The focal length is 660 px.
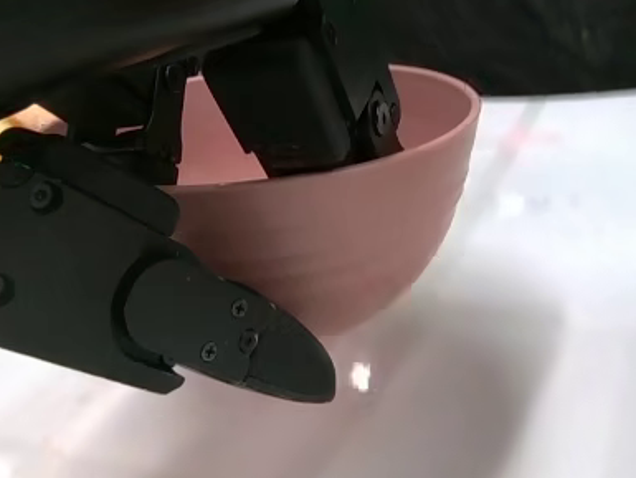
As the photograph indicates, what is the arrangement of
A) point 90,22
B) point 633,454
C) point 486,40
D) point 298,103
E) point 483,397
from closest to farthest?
1. point 90,22
2. point 298,103
3. point 633,454
4. point 483,397
5. point 486,40

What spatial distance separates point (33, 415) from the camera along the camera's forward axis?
0.21m

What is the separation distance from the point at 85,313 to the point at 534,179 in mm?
267

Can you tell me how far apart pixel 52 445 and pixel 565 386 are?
0.15 m

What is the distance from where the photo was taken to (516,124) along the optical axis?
412mm

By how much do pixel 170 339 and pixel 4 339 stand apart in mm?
26

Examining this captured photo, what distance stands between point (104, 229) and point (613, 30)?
693 millimetres

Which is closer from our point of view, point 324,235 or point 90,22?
point 90,22

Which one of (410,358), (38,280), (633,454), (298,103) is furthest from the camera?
(410,358)

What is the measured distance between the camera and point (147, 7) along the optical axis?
72 millimetres

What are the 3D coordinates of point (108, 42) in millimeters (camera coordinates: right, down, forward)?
(-23, -22, 70)

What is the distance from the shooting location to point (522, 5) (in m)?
0.69

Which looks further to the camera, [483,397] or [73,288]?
[483,397]

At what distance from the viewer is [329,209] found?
0.418 ft

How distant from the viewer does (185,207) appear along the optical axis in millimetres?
124

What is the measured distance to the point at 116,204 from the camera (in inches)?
3.93

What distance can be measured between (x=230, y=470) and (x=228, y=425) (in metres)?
0.02

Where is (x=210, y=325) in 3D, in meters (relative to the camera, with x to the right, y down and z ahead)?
(-0.018, 0.014, 0.110)

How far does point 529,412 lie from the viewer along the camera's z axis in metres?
0.17

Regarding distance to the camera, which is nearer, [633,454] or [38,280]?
[38,280]

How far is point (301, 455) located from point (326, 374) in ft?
0.16

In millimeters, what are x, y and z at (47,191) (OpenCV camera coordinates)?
(-36, -6, 87)

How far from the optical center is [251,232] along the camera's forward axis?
0.13 metres
